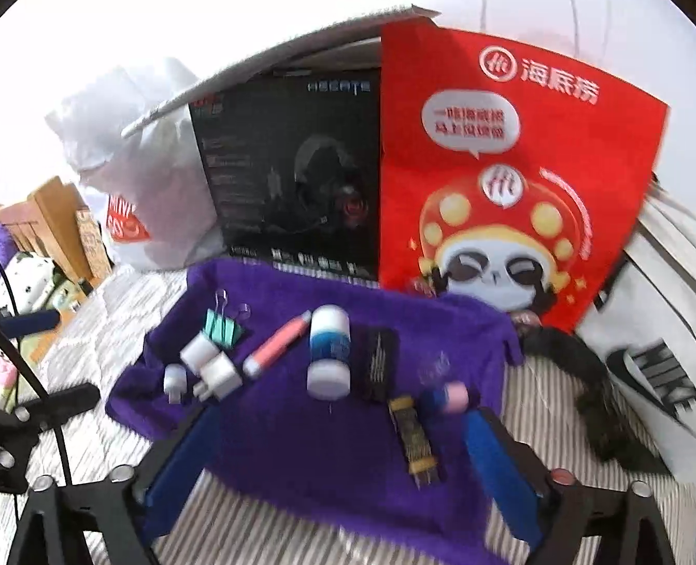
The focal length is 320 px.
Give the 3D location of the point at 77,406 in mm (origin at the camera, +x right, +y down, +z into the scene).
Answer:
(-136, 57, 107)

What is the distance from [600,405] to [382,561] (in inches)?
9.07

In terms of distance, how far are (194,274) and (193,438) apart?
1.007 ft

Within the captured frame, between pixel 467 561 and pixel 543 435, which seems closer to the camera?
pixel 467 561

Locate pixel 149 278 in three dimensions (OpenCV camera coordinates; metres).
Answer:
(-0.297, -0.014, 0.412)

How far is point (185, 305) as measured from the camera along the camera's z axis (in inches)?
12.56

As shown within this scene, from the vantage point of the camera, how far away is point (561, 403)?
0.804 ft

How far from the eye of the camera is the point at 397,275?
323 mm

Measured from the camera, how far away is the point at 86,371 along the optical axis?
11.53 inches

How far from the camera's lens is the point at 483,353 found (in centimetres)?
27.0

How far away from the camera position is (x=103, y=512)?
43mm

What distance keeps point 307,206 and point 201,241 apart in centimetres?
17.6

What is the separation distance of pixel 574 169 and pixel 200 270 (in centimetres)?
39.3

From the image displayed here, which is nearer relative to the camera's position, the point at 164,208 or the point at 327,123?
the point at 327,123

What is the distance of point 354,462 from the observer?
22.0 cm

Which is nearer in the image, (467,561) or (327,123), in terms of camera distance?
(467,561)

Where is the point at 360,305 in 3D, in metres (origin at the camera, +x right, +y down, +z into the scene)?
(0.013, 0.023, 0.318)

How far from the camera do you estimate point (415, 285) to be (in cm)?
32.0

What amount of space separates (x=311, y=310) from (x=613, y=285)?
316 mm

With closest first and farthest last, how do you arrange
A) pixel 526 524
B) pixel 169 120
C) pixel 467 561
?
pixel 526 524
pixel 467 561
pixel 169 120

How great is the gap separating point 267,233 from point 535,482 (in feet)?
1.19

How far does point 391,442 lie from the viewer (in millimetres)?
230

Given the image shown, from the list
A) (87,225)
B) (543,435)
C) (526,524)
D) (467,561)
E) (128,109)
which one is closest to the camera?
(526,524)
